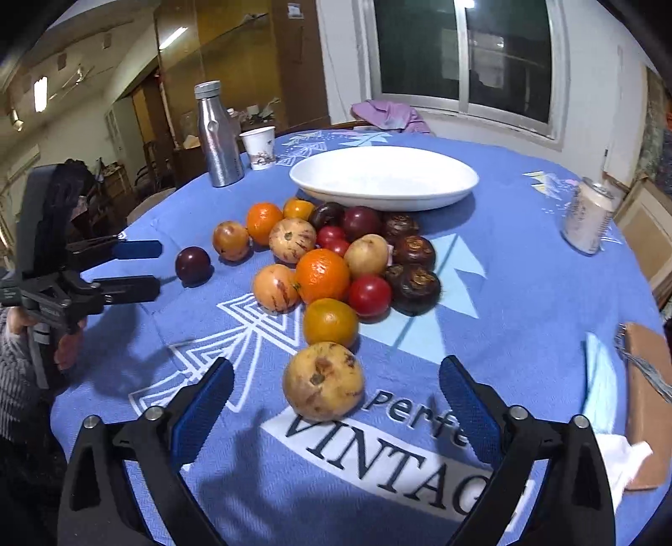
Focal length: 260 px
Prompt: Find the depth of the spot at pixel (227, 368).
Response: It's roughly 104 millimeters from the lens.

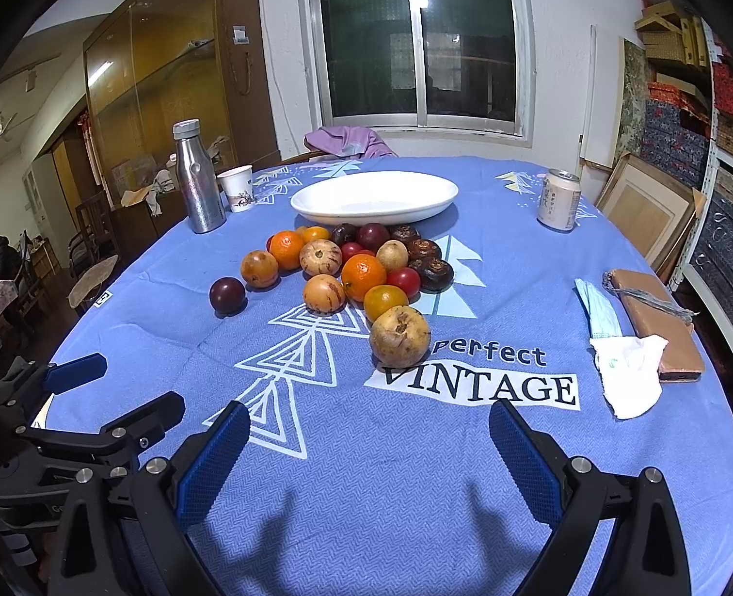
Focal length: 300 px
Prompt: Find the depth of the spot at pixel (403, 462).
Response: It's roughly 164 millimeters from the lens.

